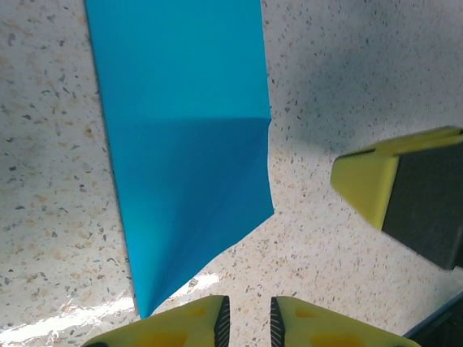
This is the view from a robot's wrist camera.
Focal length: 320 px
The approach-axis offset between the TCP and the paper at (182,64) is 11cm.
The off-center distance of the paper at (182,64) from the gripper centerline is 4cm to the left.
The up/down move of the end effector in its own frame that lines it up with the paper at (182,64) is 6cm up.
